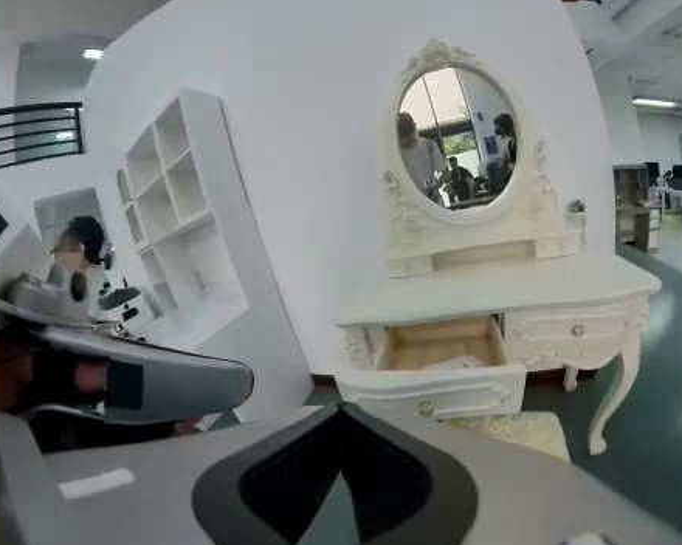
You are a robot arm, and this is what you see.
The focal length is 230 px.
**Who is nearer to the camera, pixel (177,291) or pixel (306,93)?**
pixel (306,93)

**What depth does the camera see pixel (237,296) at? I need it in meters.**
1.31

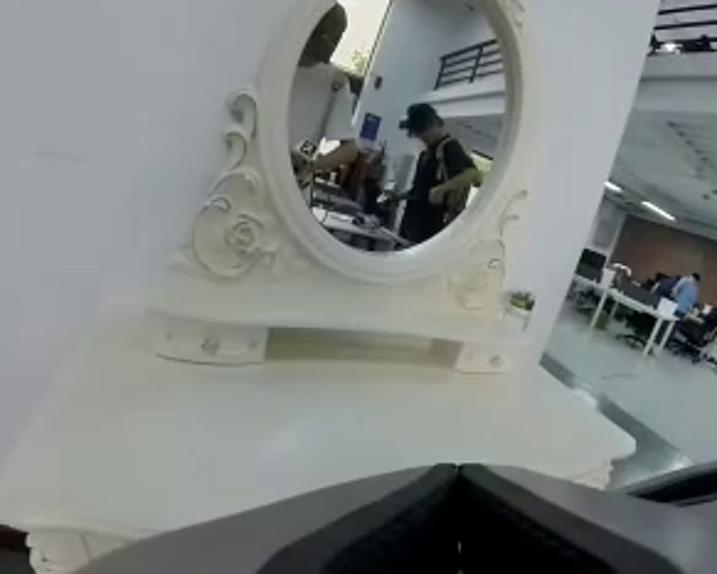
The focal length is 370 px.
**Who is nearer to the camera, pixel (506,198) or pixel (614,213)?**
pixel (506,198)

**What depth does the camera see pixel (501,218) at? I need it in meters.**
0.72

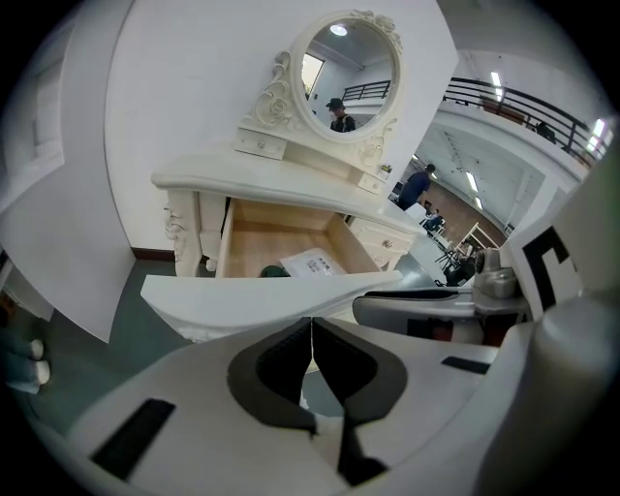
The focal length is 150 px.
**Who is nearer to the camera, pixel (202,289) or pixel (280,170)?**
pixel (202,289)

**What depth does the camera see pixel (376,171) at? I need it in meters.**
0.75

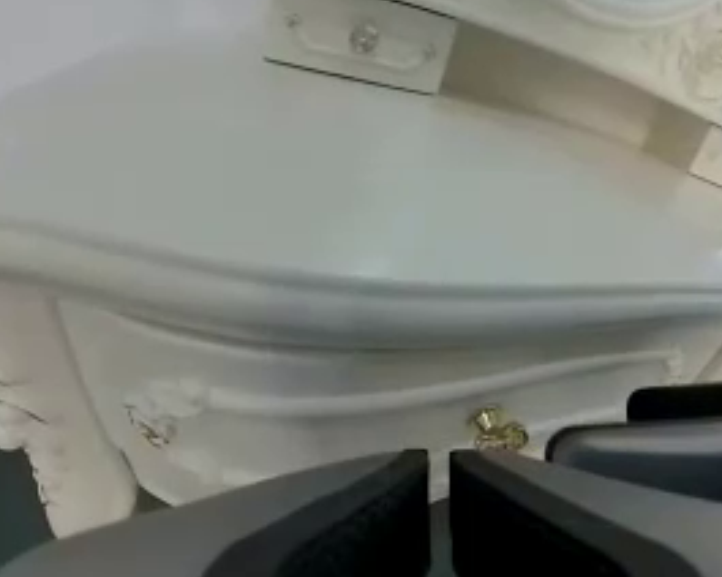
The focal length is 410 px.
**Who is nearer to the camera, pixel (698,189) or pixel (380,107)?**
pixel (380,107)

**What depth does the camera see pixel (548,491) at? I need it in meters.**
0.08

